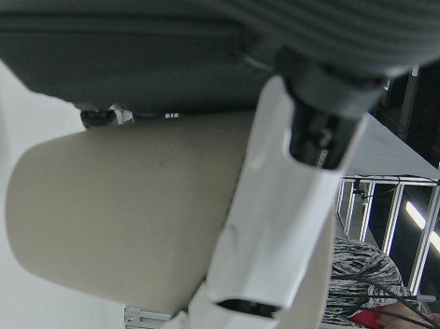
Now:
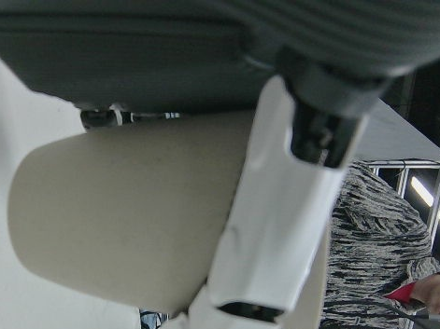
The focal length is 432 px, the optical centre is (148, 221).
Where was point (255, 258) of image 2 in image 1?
moved
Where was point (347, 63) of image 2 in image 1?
on the gripper
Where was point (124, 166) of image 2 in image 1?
moved
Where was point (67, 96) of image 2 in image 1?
on the gripper
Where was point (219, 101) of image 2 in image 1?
on the gripper
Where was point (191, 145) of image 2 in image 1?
moved
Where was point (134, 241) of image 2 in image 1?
moved
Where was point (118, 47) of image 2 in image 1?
on the gripper
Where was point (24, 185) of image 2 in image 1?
moved
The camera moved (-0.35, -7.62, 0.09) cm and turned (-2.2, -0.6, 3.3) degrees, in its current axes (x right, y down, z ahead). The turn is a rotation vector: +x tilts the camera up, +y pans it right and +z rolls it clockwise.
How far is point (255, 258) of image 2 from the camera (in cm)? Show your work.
Same point in image 1: it moved, so can't triangulate
Depth ≈ 9.5 cm
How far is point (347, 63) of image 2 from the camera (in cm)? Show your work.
Same point in image 1: it moves with the camera, so can't triangulate
Depth ≈ 7.5 cm
